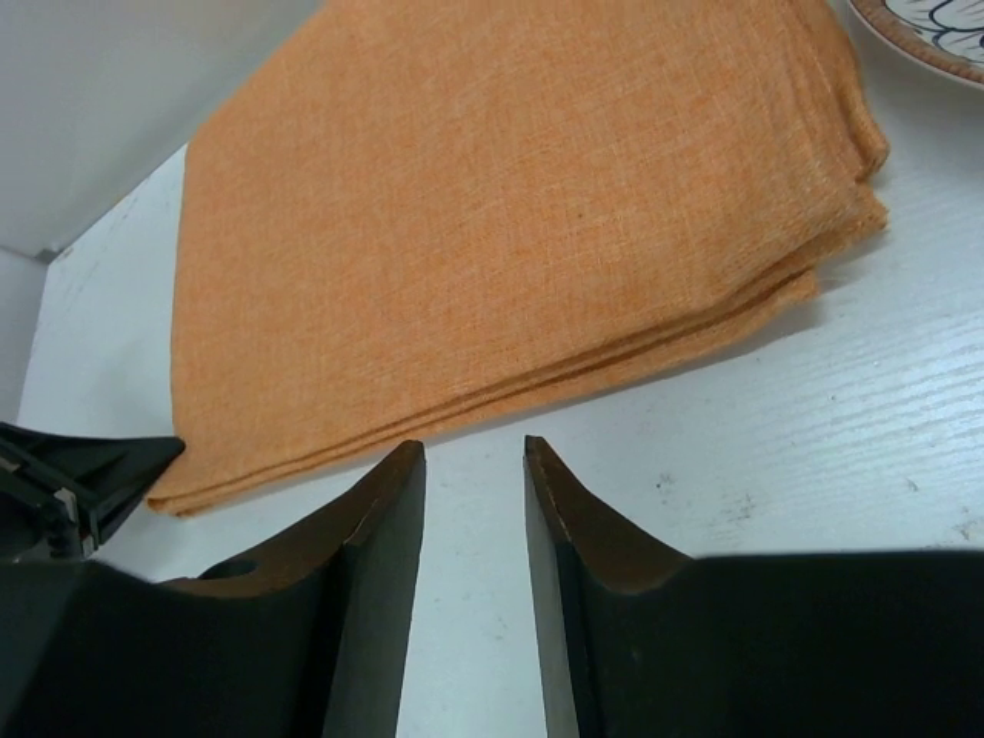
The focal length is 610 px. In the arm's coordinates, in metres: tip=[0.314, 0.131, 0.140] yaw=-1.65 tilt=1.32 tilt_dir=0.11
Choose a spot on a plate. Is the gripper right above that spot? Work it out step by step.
Plate: at (938, 31)
Where the gripper would land: (659, 513)
Offset right in the image ≈ 0.127 m
Offset up in the image ≈ 0.144 m
Image right, in the arm's axes = (cos(yaw), sin(yaw)) = (cos(-1.65), sin(-1.65)) = (-0.079, -0.997)
Image up, in the arm's axes = (-sin(yaw), cos(yaw)) = (0.997, -0.079)
Move = offset right × image right + offset up × image up = 0.127 × (-0.079, -0.997) + 0.144 × (0.997, -0.079) = (0.134, -0.138) m
Goal = tip + move = (0.314, 0.131) + (0.134, -0.138) = (0.448, -0.007) m
Length of the move = √(0.134² + (-0.138)²) = 0.192 m
Lined up (within 0.02 m)? 0.192 ≥ 0.02, so no
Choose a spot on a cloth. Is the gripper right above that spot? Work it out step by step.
Cloth: at (466, 211)
Where the gripper would land: (659, 513)
Offset right in the image ≈ -0.079 m
Offset up in the image ≈ 0.164 m
Image right, in the arm's axes = (cos(yaw), sin(yaw)) = (cos(-1.65), sin(-1.65)) = (-0.079, -0.997)
Image up, in the arm's axes = (-sin(yaw), cos(yaw)) = (0.997, -0.079)
Move = offset right × image right + offset up × image up = -0.079 × (-0.079, -0.997) + 0.164 × (0.997, -0.079) = (0.170, 0.066) m
Goal = tip + move = (0.314, 0.131) + (0.170, 0.066) = (0.484, 0.197) m
Length of the move = √(0.170² + 0.066²) = 0.182 m
Lined up (within 0.02 m)? 0.182 ≥ 0.02, so no
